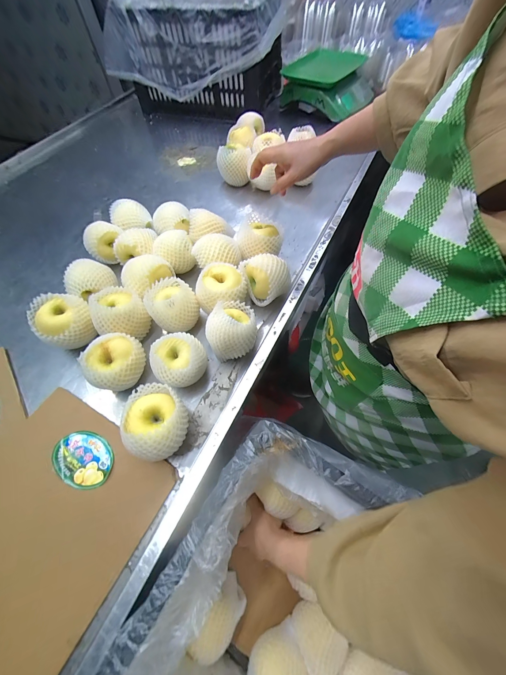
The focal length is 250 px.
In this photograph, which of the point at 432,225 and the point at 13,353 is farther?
the point at 13,353

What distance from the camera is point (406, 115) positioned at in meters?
0.34

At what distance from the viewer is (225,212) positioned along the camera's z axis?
0.69 meters

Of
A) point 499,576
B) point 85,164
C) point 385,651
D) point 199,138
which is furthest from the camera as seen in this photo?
point 199,138

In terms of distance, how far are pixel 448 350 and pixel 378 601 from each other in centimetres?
23.1

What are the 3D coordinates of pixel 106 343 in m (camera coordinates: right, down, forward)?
(-0.232, 0.009, 0.401)

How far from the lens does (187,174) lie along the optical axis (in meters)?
0.77

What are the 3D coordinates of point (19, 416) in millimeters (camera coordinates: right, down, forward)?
(-386, 131, 418)

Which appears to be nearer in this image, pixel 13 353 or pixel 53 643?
pixel 53 643

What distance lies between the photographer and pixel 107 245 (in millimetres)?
543

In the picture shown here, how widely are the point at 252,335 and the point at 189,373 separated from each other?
116 mm

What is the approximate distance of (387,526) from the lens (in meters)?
0.25

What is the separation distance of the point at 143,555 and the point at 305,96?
4.092ft

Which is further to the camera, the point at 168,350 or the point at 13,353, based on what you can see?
the point at 13,353

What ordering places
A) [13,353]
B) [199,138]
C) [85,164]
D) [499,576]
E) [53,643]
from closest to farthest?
[499,576]
[53,643]
[13,353]
[85,164]
[199,138]

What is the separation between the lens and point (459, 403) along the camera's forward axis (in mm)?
165

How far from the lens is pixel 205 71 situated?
0.79 metres

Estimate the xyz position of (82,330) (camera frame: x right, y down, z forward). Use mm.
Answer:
(-299, -12, 446)

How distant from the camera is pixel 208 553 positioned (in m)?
0.30

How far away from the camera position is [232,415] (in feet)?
1.27

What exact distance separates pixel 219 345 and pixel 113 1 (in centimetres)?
97.3

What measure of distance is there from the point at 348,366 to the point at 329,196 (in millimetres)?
512

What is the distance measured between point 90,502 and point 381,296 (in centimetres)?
45.5
